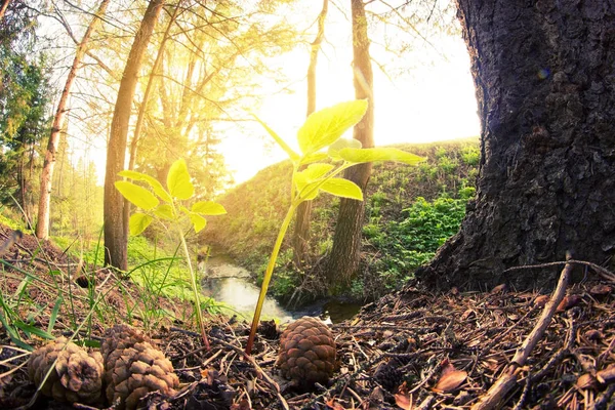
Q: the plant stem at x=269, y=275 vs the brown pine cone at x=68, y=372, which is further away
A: the plant stem
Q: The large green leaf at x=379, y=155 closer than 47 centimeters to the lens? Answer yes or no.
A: yes
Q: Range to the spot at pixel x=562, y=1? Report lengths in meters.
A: 0.401 meters
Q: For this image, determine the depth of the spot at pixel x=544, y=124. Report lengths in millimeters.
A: 400 millimeters
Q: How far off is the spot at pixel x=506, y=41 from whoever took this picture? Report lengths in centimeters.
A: 42.9 centimeters
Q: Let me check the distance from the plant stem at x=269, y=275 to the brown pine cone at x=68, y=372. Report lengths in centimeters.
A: 14.8 centimeters
